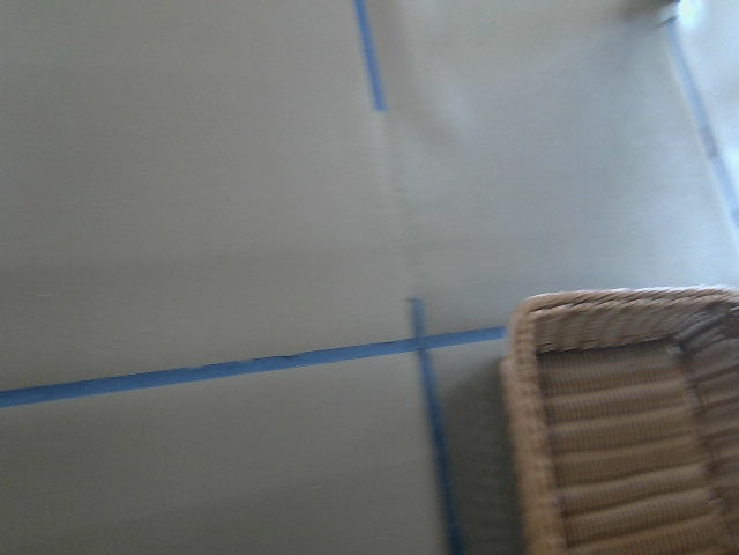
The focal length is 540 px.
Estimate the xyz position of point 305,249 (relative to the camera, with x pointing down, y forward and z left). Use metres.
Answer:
(-0.024, 0.409, 0.049)

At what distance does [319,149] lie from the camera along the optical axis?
44.1cm

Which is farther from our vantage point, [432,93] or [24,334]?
[432,93]

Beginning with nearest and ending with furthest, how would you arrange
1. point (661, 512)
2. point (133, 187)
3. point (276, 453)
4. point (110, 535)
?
point (110, 535), point (276, 453), point (133, 187), point (661, 512)

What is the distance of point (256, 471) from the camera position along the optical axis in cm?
35.1

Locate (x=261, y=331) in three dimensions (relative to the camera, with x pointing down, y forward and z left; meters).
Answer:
(0.036, 0.380, 0.077)

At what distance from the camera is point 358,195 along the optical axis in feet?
1.440

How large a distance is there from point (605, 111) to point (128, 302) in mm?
497

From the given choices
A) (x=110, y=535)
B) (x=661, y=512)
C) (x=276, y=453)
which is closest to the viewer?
(x=110, y=535)

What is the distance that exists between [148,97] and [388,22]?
0.236 m

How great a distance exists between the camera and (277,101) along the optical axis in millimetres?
443

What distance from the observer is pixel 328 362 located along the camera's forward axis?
1.266ft

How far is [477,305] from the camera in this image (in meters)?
0.439

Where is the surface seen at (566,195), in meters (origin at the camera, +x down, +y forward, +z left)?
(-0.081, 0.512, -0.187)

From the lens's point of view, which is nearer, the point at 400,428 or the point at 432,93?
the point at 400,428

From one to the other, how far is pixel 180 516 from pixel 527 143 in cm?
42.7

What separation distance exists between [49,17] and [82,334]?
24.7 centimetres

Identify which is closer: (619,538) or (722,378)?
(619,538)

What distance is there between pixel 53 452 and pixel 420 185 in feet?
1.079

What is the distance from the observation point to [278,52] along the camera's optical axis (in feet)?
1.504

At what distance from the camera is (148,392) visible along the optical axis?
344 mm

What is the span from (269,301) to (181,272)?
64 mm

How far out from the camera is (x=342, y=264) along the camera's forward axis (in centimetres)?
41.5
